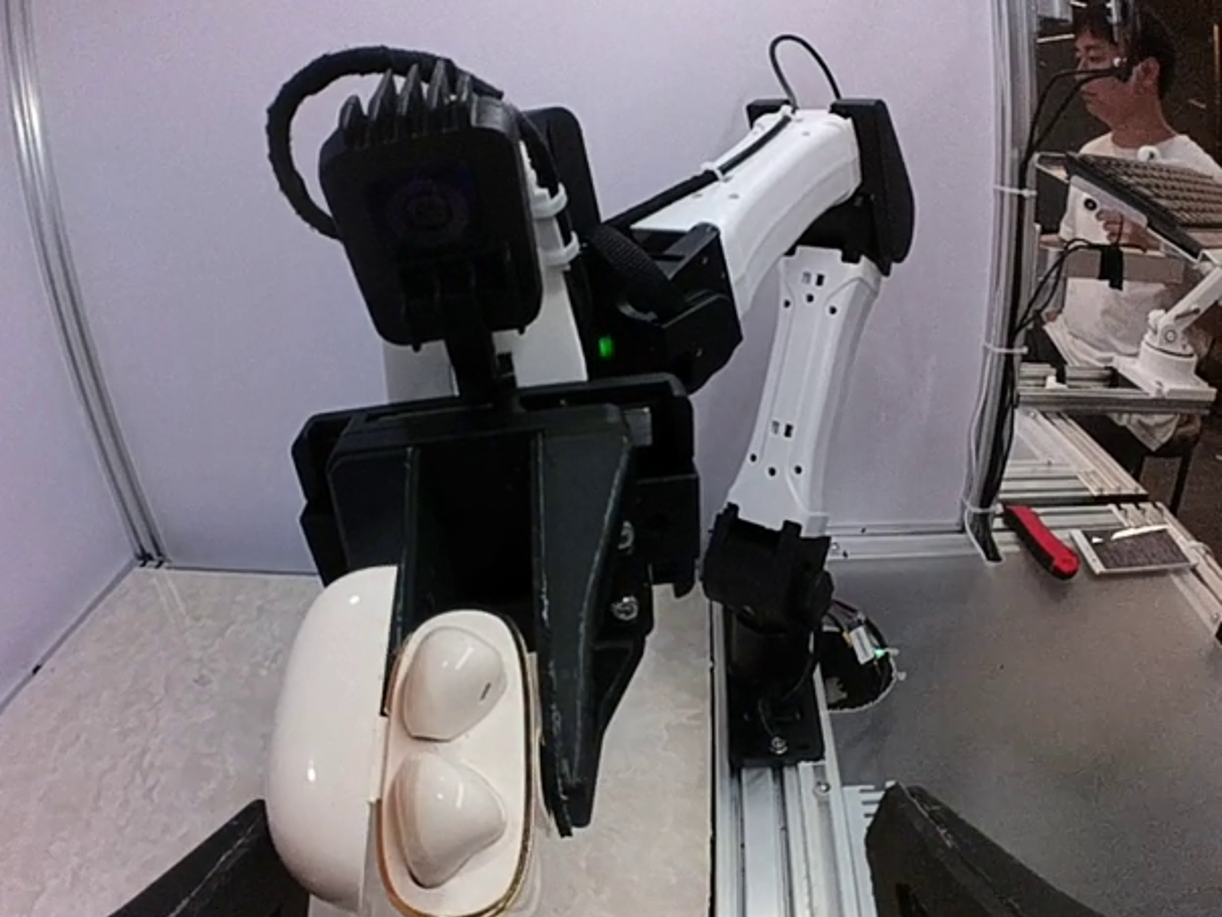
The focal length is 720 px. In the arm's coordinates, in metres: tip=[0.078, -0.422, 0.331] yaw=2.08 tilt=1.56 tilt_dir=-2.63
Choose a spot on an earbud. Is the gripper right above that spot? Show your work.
Earbud: pixel (450, 814)
Going straight down, the gripper lands: below the image
Offset right in the image ≈ -0.017 m
Offset up in the image ≈ -0.003 m
Image right, in the arm's axes = (cos(yaw), sin(yaw)) = (cos(2.08), sin(2.08)) = (-0.487, 0.873)
Image up, in the arm's axes = (-sin(yaw), cos(yaw)) = (-0.873, -0.487)
Move = offset right × image right + offset up × image up = -0.017 × (-0.487, 0.873) + (-0.003) × (-0.873, -0.487) = (0.011, -0.013) m
Goal = tip + move = (0.078, -0.422) + (0.011, -0.013) = (0.089, -0.435) m
Length of the move = √(0.011² + (-0.013)²) = 0.017 m
Lined up (within 0.02 m)? 0.017 < 0.02, so yes
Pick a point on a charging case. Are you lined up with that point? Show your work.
Charging case: pixel (357, 780)
Going straight down, the gripper lands: below the image
Offset right in the image ≈ -0.030 m
Offset up in the image ≈ 0.001 m
Image right, in the arm's axes = (cos(yaw), sin(yaw)) = (cos(2.08), sin(2.08)) = (-0.487, 0.873)
Image up, in the arm's axes = (-sin(yaw), cos(yaw)) = (-0.873, -0.487)
Move = offset right × image right + offset up × image up = -0.030 × (-0.487, 0.873) + 0.001 × (-0.873, -0.487) = (0.014, -0.027) m
Goal = tip + move = (0.078, -0.422) + (0.014, -0.027) = (0.092, -0.449) m
Length of the move = √(0.014² + (-0.027)²) = 0.030 m
Lined up (within 0.02 m)? 0.030 ≥ 0.02, so no
